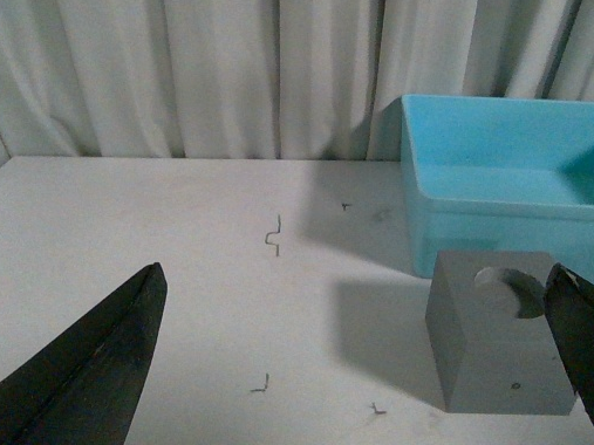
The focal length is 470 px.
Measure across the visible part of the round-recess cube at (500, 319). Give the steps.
True size ≈ 11.8 cm
Edge pixels: (500, 252), (500, 413)
Size in pixels = 413 − 252 = 161 px
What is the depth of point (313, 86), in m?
0.587
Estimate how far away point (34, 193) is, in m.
0.587
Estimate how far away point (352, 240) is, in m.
0.512
